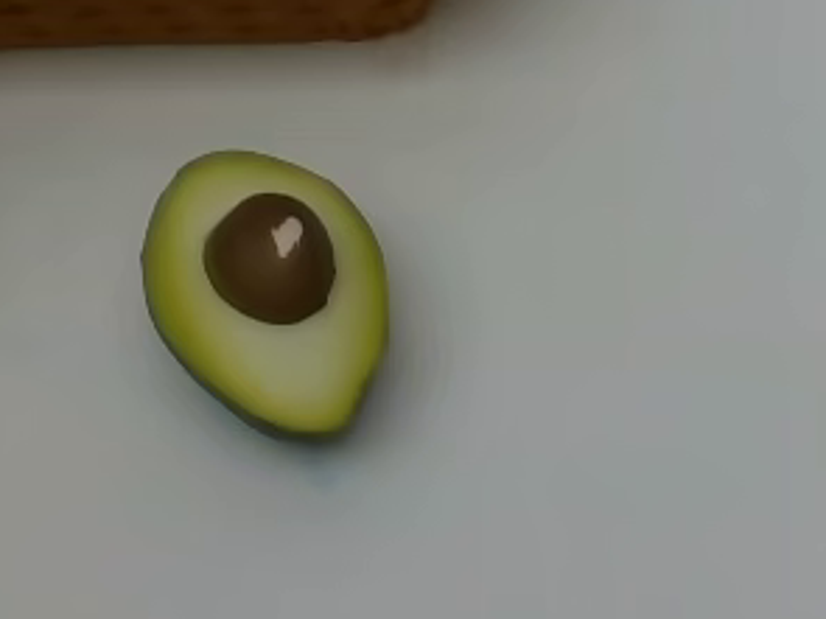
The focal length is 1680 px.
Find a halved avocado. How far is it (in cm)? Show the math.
Location: (267, 275)
Edges: (145, 231), (381, 348)
Span in pixels = sqrt((381 - 145)^2 + (348 - 231)^2) = 263 px
True span: about 7.2 cm
Depth = focal length * true span / span in pixels = 1680 * 7.2 / 263 = 46.0 cm
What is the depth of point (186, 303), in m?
0.44
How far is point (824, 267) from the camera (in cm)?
48.6
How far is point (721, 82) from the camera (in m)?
0.54
